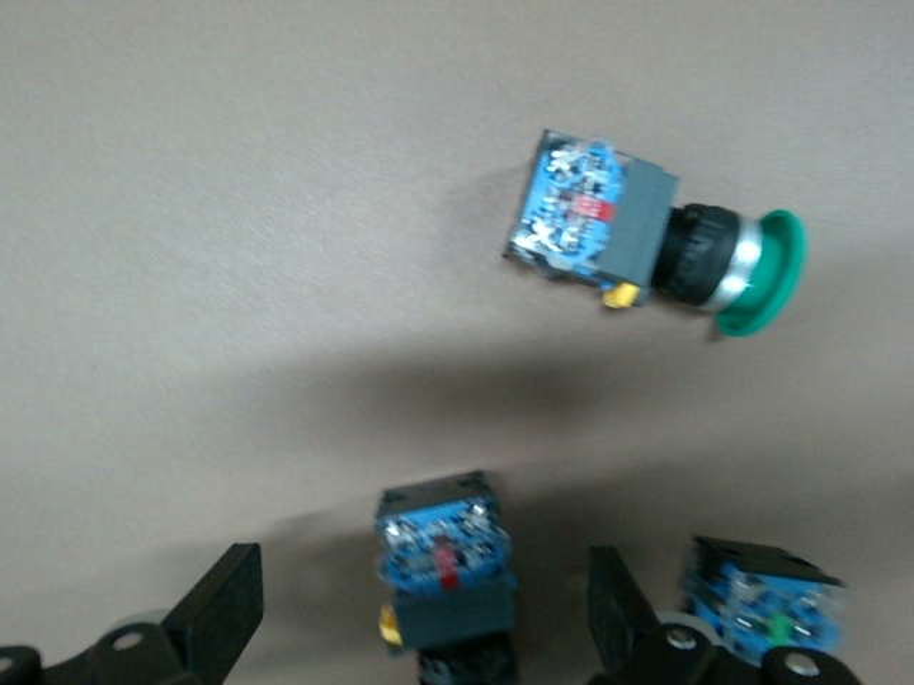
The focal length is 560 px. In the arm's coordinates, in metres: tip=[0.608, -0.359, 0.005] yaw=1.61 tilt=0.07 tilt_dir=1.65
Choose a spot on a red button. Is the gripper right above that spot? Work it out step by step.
Red button: pixel (443, 564)
Spot straight below the gripper: (426, 557)
Offset right in the image ≈ 0.004 m
Offset up in the image ≈ 0.003 m
Image right, in the arm's axes = (cos(yaw), sin(yaw)) = (cos(1.61), sin(1.61)) = (-0.039, 0.999)
Image up, in the arm's axes = (-sin(yaw), cos(yaw)) = (-0.999, -0.039)
Move = offset right × image right + offset up × image up = 0.004 × (-0.039, 0.999) + 0.003 × (-0.999, -0.039) = (-0.003, 0.004) m
Target = tip + move = (0.608, -0.359) + (-0.003, 0.004) = (0.605, -0.355) m
Distance to move = √((-0.003)² + 0.004²) = 0.005 m
Lined up (within 0.02 m)? 0.005 < 0.02, so yes
